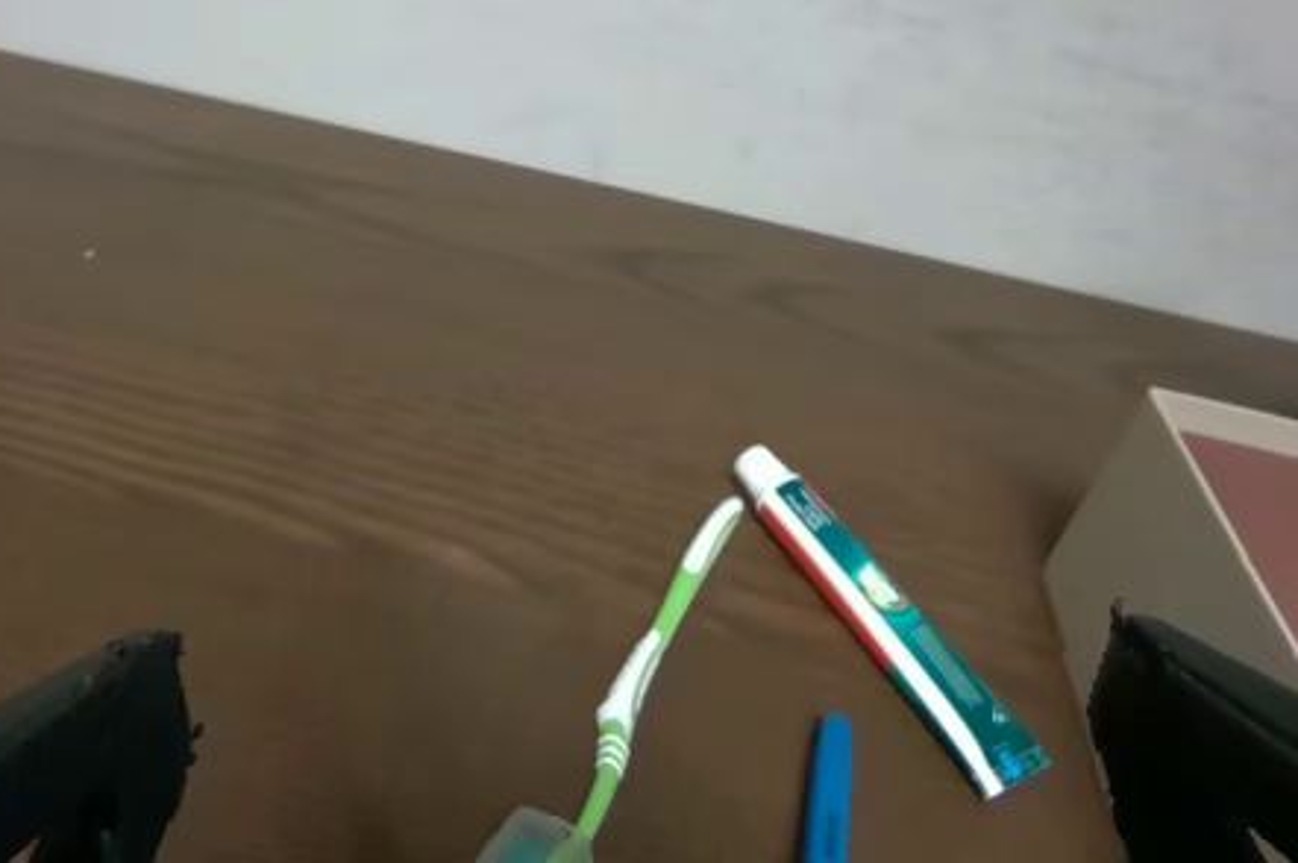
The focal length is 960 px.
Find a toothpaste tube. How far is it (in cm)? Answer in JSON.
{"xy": [991, 747], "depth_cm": 29.0}
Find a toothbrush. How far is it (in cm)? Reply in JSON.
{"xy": [621, 711], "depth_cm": 27.7}
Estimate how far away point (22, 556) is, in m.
0.293
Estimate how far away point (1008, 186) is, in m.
0.594
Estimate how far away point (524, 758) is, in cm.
26.8
